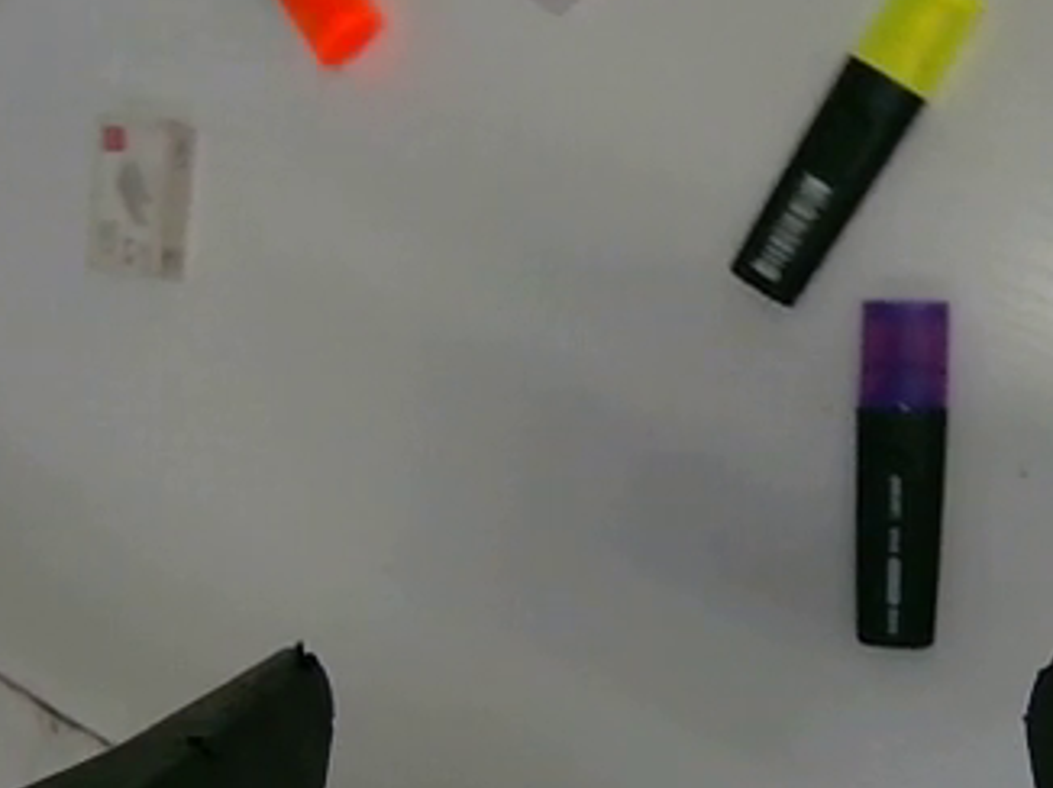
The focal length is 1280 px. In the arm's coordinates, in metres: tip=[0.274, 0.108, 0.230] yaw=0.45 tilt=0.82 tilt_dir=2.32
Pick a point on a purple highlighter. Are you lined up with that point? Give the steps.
Purple highlighter: at (906, 379)
Where the gripper would land if lowered vertically: (929, 500)
Offset right in the picture ≈ -0.006 m
Offset up in the picture ≈ 0.036 m
Picture right, in the arm's axes = (cos(yaw), sin(yaw)) = (cos(0.45), sin(0.45)) = (0.900, 0.435)
Picture up, in the arm's axes = (-sin(yaw), cos(yaw)) = (-0.435, 0.900)
Move = offset right × picture right + offset up × picture up = -0.006 × (0.900, 0.435) + 0.036 × (-0.435, 0.900) = (-0.021, 0.030) m
Goal = tip + move = (0.274, 0.108) + (-0.021, 0.030) = (0.253, 0.138) m
Distance to move = √((-0.021)² + 0.030²) = 0.037 m
Lined up (within 0.02 m)? 0.037 ≥ 0.02, so no
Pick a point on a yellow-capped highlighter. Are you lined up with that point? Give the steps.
Yellow-capped highlighter: at (906, 56)
Where the gripper would land if lowered vertically: (929, 500)
Offset right in the picture ≈ -0.008 m
Offset up in the picture ≈ 0.129 m
Picture right, in the arm's axes = (cos(yaw), sin(yaw)) = (cos(0.45), sin(0.45)) = (0.900, 0.435)
Picture up, in the arm's axes = (-sin(yaw), cos(yaw)) = (-0.435, 0.900)
Move = offset right × picture right + offset up × picture up = -0.008 × (0.900, 0.435) + 0.129 × (-0.435, 0.900) = (-0.063, 0.113) m
Goal = tip + move = (0.274, 0.108) + (-0.063, 0.113) = (0.211, 0.221) m
Distance to move = √((-0.063)² + 0.113²) = 0.129 m
Lined up (within 0.02 m)? 0.129 ≥ 0.02, so no
